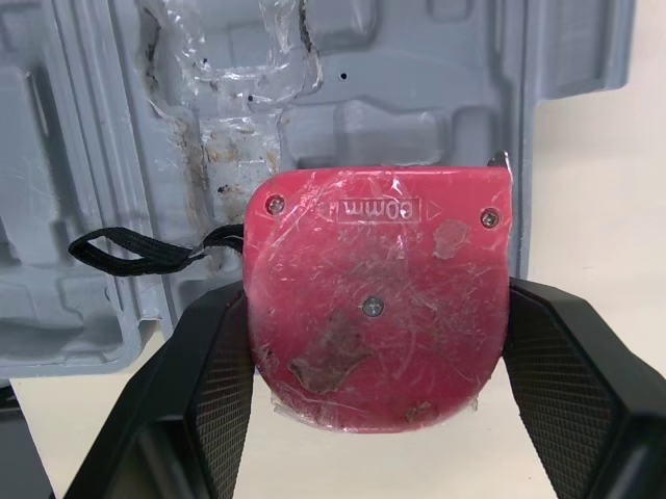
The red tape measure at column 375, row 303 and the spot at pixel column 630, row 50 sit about 0.089 metres from each other.
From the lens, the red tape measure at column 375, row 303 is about 0.085 metres away.
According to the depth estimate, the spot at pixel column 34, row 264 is 0.140 metres from the camera.
